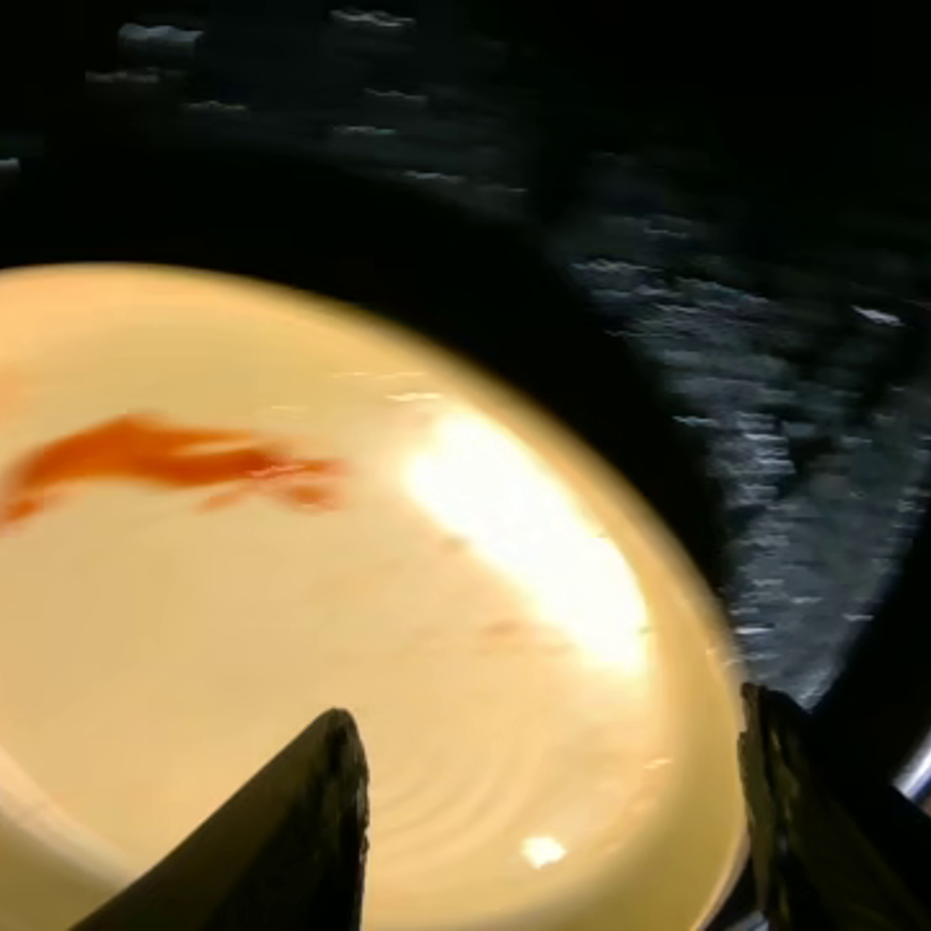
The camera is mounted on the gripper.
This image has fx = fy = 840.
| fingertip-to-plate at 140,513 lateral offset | left 6.9 cm |
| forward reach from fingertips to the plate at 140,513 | 5.8 cm |
